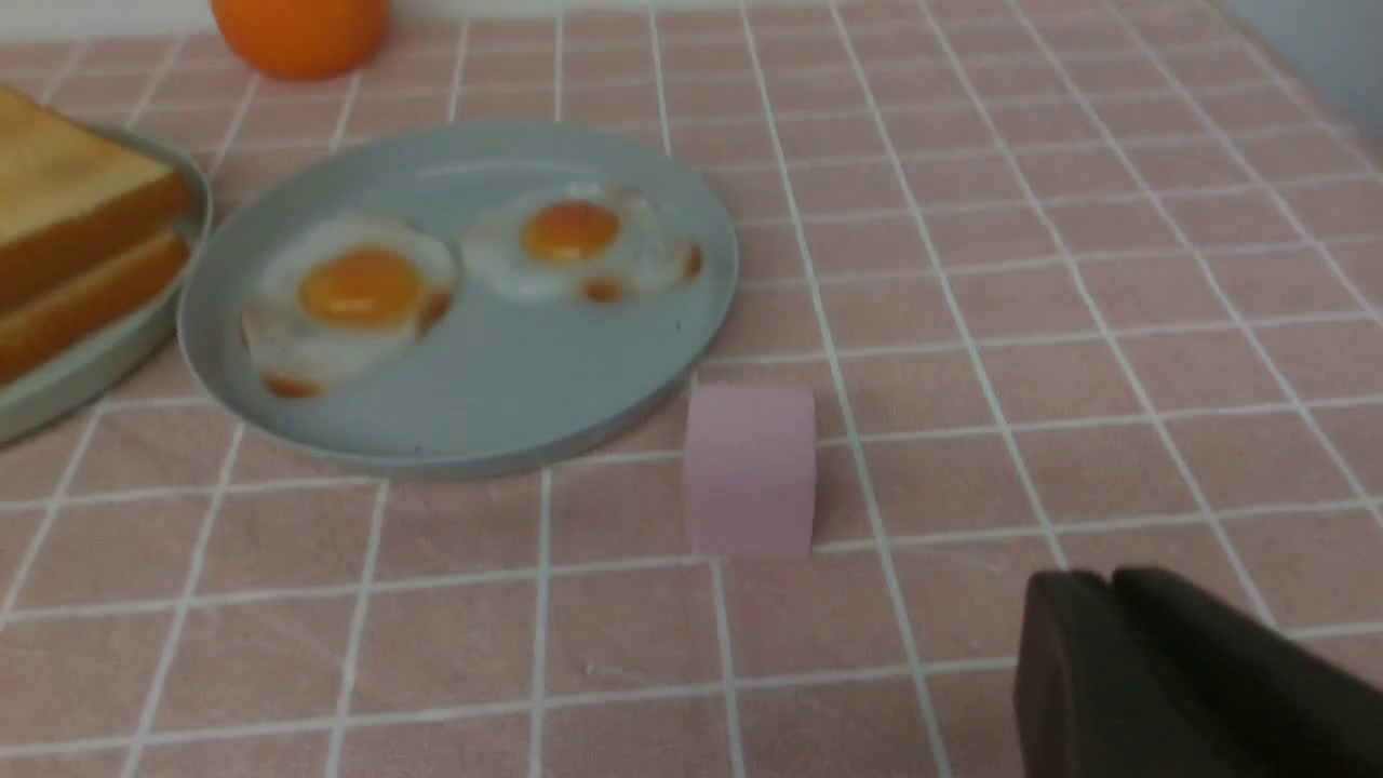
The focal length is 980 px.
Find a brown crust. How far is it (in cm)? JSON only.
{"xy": [108, 293], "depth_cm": 33.7}
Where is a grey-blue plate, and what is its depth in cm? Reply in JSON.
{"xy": [525, 379], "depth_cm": 31.8}
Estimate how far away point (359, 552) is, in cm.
27.6
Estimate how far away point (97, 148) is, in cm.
34.9
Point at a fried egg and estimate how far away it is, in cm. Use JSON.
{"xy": [358, 282], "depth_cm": 34.3}
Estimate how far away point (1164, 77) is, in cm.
46.0
